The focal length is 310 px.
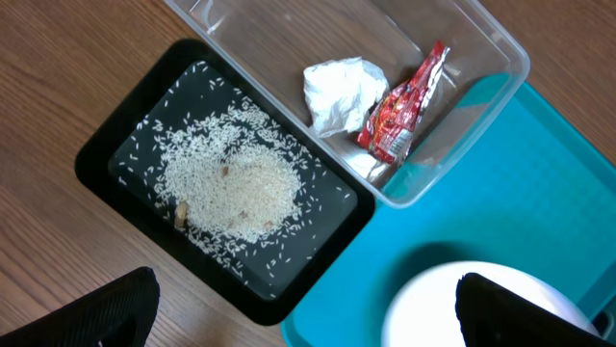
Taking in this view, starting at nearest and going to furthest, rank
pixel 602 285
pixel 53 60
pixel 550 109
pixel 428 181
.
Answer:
pixel 428 181
pixel 53 60
pixel 550 109
pixel 602 285

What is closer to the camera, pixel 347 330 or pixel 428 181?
pixel 428 181

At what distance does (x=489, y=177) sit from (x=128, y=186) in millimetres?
423

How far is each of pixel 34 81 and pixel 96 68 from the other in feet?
0.224

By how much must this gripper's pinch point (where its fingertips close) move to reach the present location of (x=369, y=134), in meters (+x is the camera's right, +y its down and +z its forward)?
(0.065, -0.077, 0.243)

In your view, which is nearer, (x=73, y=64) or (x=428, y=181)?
(x=428, y=181)

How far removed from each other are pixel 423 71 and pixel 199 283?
0.343 metres

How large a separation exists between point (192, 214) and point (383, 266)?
23.2 centimetres

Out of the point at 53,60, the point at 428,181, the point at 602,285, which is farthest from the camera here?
the point at 602,285

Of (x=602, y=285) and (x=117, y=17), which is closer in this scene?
(x=117, y=17)

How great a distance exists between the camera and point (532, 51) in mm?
379

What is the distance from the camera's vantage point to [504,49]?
27.9 centimetres

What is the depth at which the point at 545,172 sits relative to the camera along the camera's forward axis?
382mm

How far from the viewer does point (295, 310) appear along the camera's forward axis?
36.6cm

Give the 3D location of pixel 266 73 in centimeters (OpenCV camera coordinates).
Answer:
(-4.9, -11.5, 35.7)

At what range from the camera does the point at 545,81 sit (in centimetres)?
38.1

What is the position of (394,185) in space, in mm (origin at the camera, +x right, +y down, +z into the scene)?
(94, 12, 349)

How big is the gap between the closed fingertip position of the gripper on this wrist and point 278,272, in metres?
0.284

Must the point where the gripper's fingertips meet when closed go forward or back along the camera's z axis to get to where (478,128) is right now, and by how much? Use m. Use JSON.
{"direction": "forward", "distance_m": 0.176}

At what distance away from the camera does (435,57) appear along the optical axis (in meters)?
0.322

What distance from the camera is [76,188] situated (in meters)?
0.349

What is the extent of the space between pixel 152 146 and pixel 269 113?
0.137 metres

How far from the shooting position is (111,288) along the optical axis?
0.250 feet

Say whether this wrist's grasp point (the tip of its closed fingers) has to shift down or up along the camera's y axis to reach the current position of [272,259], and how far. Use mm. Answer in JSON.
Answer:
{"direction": "down", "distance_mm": 65}

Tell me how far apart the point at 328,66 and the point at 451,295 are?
0.303 metres

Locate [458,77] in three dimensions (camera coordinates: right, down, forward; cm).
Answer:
(17.3, -11.3, 36.1)

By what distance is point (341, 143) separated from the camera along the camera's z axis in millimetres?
363
